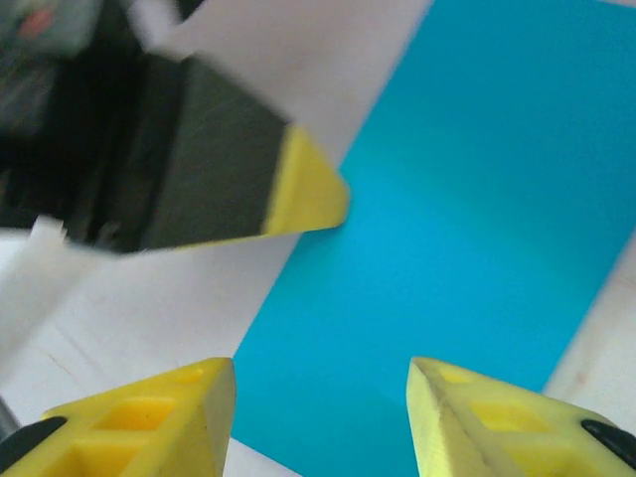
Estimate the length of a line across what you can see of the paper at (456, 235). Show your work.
Actual size ≈ 10.4 cm
Edge pixels: (342, 171), (588, 310)
Size in the image = √((588 - 342)² + (310 - 171)²) = 283 px
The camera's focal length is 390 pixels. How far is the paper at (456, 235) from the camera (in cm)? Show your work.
Depth = focal length · actual size / size in the image = 390 · 10.4 / 283 = 14.3 cm
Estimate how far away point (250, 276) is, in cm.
20.2
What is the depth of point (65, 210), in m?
0.112
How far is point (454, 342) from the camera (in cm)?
14.6
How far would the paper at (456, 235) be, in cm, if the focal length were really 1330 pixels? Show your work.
Depth = focal length · actual size / size in the image = 1330 · 10.4 / 283 = 48.9 cm
